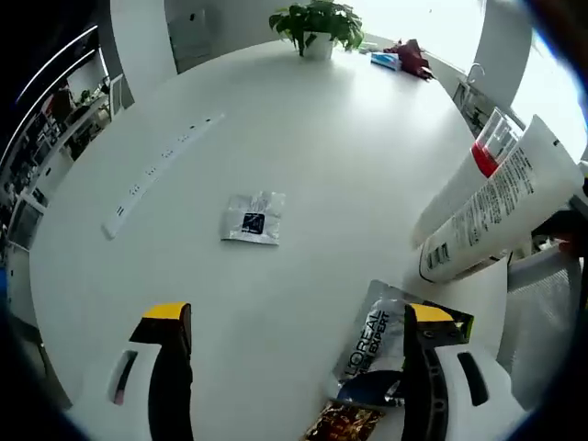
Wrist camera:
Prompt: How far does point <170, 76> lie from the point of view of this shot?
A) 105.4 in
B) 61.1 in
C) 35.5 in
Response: B) 61.1 in

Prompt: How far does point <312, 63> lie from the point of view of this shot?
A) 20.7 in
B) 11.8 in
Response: A) 20.7 in

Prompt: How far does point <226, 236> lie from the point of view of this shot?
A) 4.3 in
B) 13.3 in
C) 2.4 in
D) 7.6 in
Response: D) 7.6 in

